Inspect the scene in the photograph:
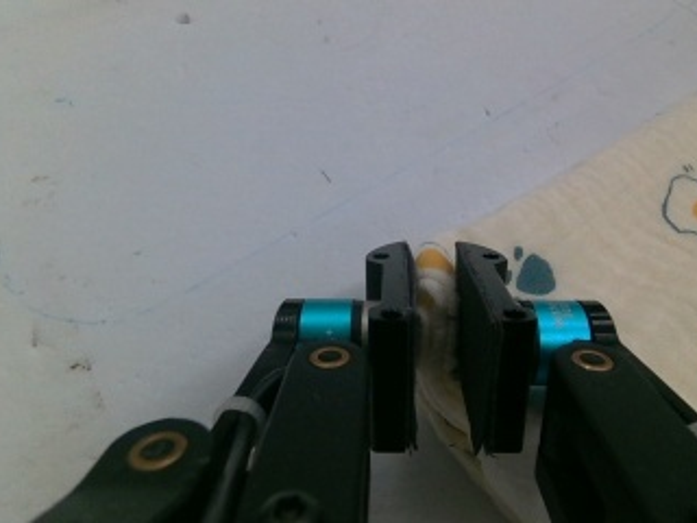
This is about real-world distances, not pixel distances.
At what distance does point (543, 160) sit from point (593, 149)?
0.067 feet

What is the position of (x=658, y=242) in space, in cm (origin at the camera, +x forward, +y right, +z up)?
(11.4, 7.9, 0.5)

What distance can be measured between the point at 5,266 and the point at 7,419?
0.145 feet

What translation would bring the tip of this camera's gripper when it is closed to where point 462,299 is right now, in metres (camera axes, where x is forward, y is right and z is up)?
(-0.020, 0.004, 0.000)

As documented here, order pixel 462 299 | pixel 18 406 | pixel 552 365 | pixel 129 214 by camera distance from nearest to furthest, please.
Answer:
pixel 552 365
pixel 462 299
pixel 18 406
pixel 129 214

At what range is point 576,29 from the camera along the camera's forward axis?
0.651 ft

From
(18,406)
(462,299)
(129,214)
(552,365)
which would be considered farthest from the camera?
(129,214)

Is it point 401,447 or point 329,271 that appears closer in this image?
point 401,447

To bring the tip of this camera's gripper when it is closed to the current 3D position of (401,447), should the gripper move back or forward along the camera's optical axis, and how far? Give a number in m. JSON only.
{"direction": "back", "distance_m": 0.034}

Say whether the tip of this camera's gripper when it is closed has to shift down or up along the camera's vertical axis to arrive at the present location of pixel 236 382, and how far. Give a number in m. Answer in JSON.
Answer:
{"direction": "down", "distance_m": 0.022}

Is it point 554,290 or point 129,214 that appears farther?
point 129,214

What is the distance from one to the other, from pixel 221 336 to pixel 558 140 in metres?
0.130

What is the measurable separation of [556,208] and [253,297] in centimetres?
8.6

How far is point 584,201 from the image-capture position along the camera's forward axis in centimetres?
12.5

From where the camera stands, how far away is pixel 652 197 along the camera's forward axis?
12.3 cm

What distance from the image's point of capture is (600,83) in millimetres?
179

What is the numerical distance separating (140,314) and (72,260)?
0.028 m

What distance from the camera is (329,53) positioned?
18.8cm

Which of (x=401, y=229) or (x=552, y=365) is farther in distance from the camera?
(x=401, y=229)

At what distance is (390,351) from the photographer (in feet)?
0.248

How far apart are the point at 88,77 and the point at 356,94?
0.321ft

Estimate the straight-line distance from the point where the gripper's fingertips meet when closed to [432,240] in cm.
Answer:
2.7

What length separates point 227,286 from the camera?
133mm

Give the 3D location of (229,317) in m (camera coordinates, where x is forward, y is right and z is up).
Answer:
(0.129, -0.031, -0.015)

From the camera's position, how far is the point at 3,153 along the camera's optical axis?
0.523ft

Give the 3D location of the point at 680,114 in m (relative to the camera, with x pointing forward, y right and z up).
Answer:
(0.142, 0.106, 0.047)

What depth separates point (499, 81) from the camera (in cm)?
17.9
